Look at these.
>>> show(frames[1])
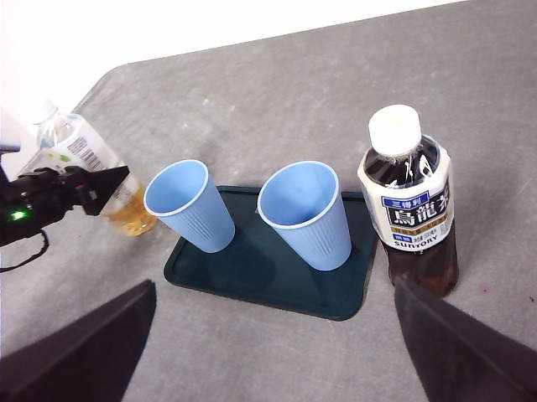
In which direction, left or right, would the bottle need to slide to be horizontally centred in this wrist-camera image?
left
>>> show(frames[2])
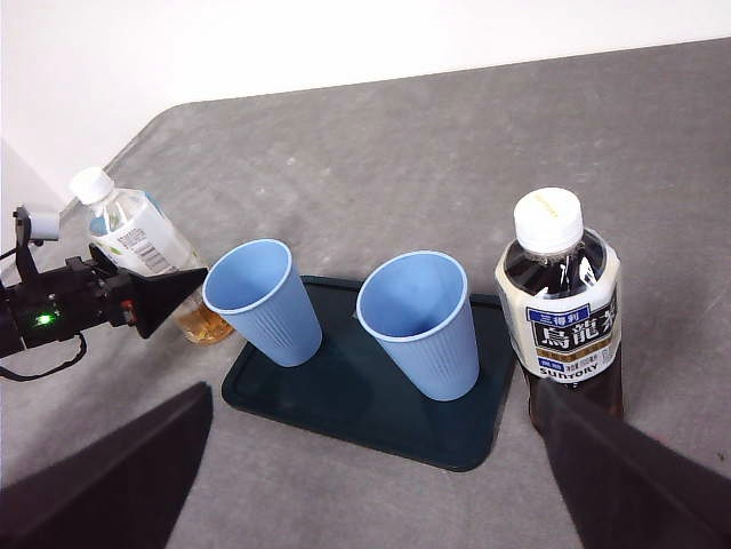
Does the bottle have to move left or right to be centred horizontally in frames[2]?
left
